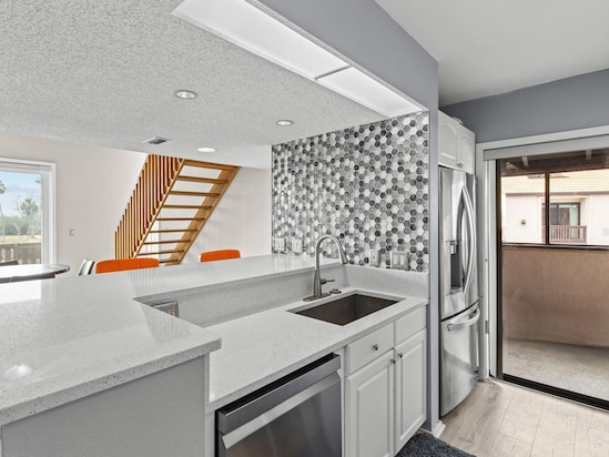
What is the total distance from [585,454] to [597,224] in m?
1.62

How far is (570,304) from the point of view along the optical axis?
294 centimetres

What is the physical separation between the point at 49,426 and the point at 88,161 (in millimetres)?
5997

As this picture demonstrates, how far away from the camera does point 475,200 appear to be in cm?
298

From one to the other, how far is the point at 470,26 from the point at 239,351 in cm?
214

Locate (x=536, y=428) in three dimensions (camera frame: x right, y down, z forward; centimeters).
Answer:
(155, 135, 238)

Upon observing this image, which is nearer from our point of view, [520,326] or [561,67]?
[561,67]

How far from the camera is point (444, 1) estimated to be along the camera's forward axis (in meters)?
1.78

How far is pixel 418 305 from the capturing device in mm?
2098

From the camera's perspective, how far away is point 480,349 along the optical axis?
3082 millimetres

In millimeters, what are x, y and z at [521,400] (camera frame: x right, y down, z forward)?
(1682, 1342, 2740)

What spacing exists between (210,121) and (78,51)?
98 centimetres

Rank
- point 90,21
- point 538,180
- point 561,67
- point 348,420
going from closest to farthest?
point 90,21, point 348,420, point 561,67, point 538,180

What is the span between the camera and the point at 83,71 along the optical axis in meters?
1.44

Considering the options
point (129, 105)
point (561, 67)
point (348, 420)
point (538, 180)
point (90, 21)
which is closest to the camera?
point (90, 21)

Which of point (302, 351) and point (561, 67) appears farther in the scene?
point (561, 67)

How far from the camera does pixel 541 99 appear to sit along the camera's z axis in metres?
2.83

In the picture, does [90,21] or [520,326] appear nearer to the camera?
[90,21]

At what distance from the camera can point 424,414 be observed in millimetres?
2191

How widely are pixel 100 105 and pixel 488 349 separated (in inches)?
140

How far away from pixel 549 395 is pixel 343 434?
7.45ft

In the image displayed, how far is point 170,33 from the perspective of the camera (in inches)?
46.9

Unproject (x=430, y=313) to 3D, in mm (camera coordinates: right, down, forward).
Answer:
(807, 547, 2243)
